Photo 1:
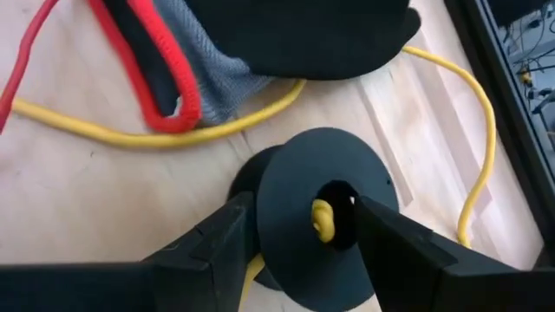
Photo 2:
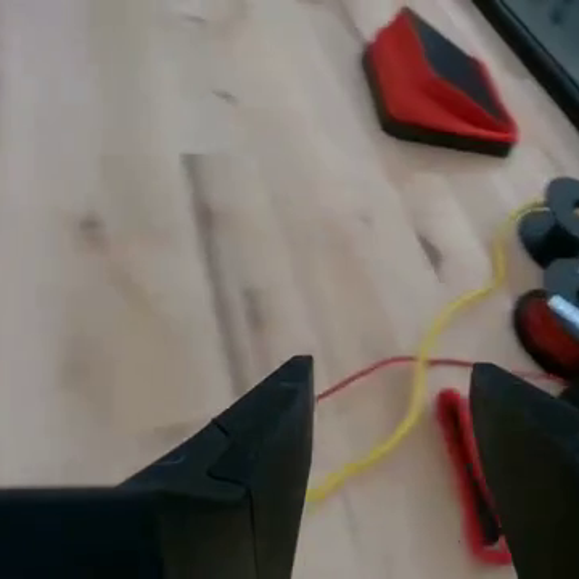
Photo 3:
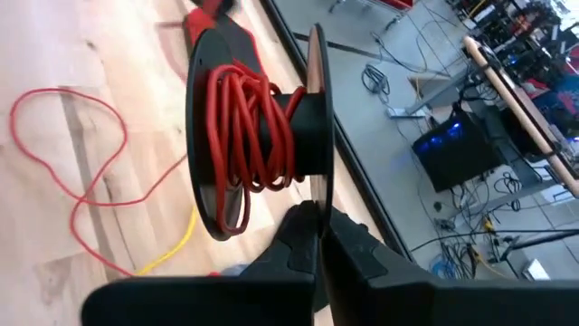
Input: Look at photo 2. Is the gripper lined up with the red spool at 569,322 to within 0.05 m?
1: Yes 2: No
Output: 2
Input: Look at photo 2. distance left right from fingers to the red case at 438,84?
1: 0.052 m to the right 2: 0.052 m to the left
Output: 1
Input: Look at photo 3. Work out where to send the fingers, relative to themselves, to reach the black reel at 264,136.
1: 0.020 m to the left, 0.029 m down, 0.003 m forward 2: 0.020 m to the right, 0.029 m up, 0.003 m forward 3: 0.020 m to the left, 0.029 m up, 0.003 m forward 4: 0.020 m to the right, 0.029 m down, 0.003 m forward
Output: 3
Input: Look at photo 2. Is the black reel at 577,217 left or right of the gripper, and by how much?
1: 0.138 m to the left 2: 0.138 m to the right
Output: 2
